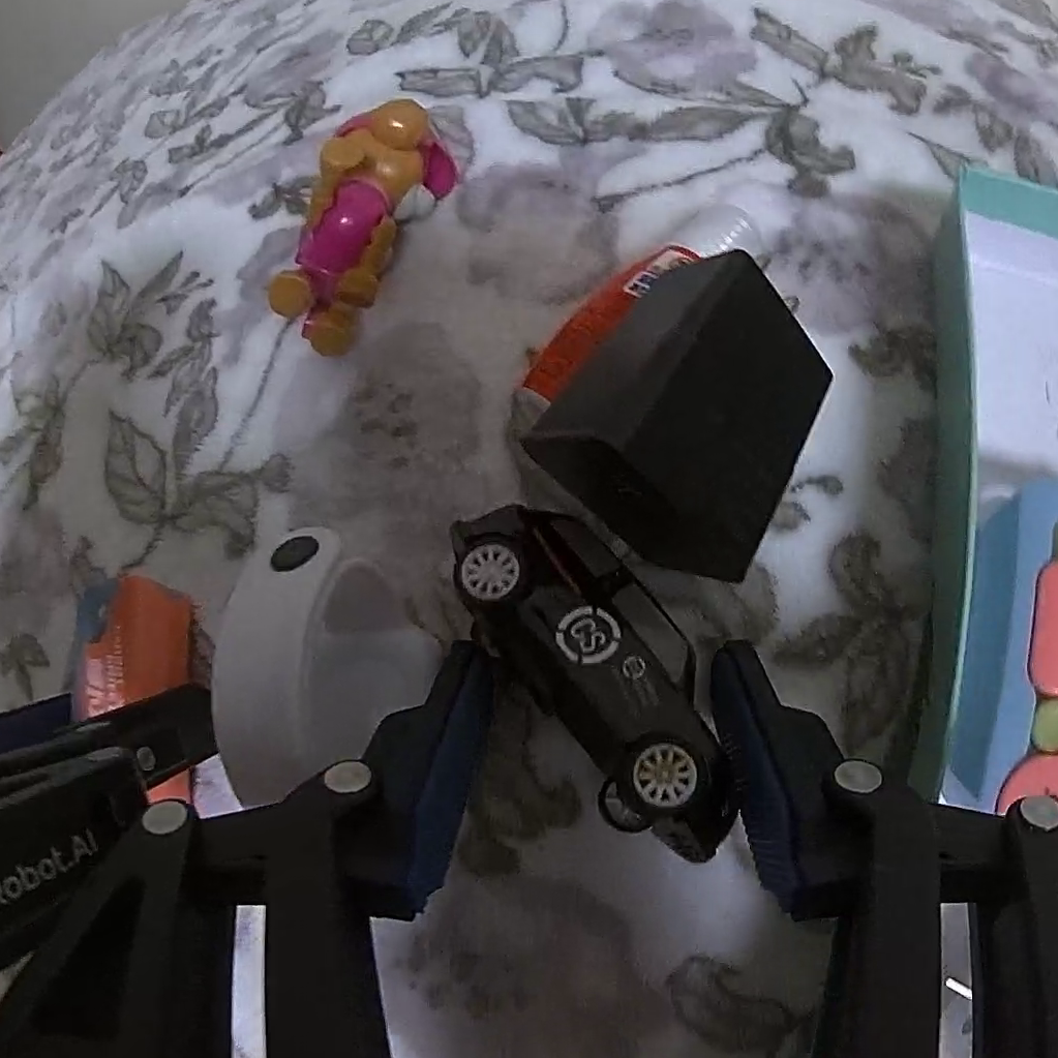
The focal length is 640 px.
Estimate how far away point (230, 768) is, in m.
0.09
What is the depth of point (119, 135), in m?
0.28
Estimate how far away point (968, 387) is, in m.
0.11
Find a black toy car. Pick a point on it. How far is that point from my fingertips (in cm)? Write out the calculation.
Where the fingertips would meet: at (600, 665), depth ≈ 12.9 cm
Black toy car: at (557, 603), depth ≈ 10.4 cm
Forward = object depth - fingertip depth = 10.4 - 12.9 = -2.5 cm
Right of the fingertips ≈ -0.7 cm
Down from the fingertips ≈ -1.8 cm
Total distance = √(forward² + right² + down²) = √((-2.5)² + (-0.7)² + (-1.8)²) = 3.2 cm
